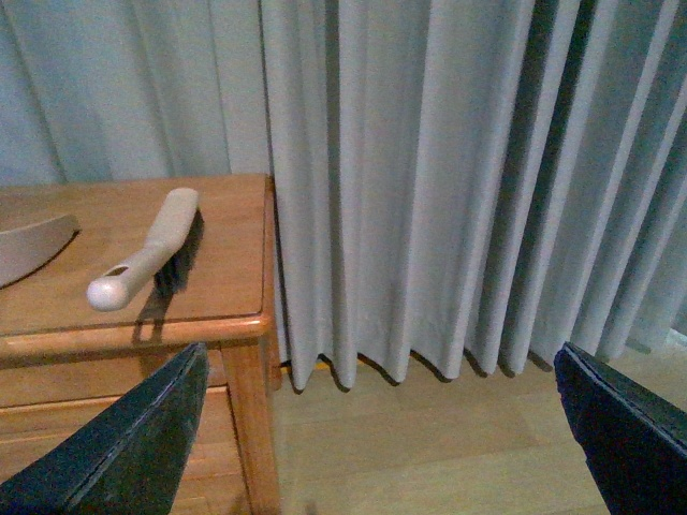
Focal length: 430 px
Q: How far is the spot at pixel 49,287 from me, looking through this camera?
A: approximately 425 mm
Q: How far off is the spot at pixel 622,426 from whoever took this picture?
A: approximately 79 mm
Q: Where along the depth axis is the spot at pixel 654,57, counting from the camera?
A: approximately 674 mm
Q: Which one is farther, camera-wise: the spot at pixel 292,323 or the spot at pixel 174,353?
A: the spot at pixel 292,323
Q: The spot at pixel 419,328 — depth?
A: approximately 1010 mm
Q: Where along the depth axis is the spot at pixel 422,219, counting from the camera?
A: approximately 801 mm
